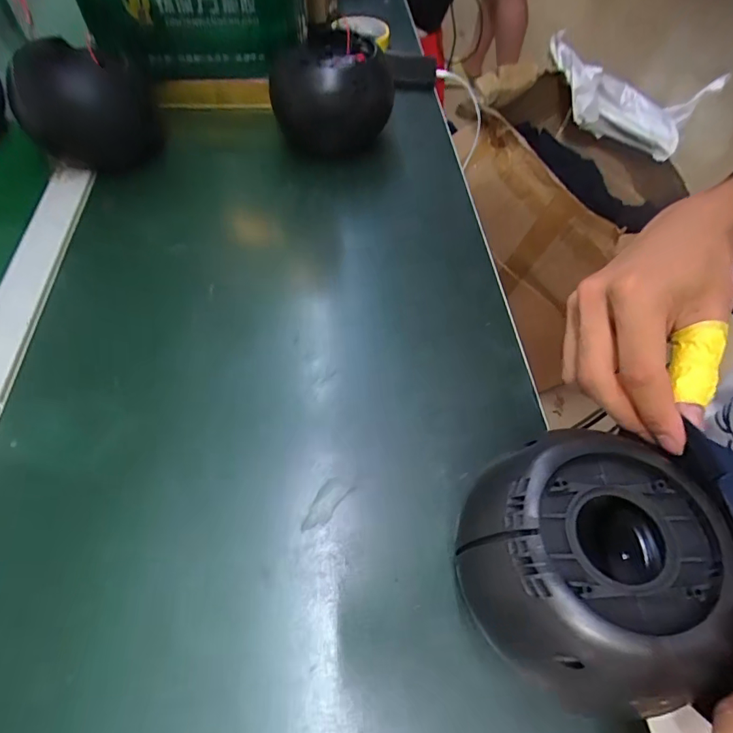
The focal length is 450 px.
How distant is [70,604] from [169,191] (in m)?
0.49

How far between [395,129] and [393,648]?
1.709ft

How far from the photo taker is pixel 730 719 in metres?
0.17

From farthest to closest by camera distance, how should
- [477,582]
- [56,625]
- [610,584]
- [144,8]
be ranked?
1. [144,8]
2. [56,625]
3. [477,582]
4. [610,584]

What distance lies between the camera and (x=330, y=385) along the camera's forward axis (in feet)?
1.16

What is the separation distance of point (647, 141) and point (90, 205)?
40.48 inches

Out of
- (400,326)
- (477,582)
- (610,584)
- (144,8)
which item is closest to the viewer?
(610,584)

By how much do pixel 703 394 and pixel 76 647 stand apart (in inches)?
14.65

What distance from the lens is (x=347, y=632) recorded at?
258 millimetres

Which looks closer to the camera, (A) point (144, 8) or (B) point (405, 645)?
(B) point (405, 645)

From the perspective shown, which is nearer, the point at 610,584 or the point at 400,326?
the point at 610,584

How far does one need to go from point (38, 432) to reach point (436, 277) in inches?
13.50

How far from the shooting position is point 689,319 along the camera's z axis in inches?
9.73

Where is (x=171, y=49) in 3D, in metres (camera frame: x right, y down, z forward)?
(-0.219, -0.357, 0.512)

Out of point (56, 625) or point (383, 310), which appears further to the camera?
point (383, 310)

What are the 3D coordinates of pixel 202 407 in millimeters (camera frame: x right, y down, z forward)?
(-125, 31, 345)

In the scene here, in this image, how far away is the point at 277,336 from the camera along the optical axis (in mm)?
370

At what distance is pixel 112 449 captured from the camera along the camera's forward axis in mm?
322

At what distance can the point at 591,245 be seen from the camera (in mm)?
750

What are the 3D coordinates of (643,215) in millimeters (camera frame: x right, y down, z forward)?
(688, -374, 1129)

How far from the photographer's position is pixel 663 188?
44.66 inches

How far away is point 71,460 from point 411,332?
272mm

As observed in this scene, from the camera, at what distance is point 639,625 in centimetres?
18.6
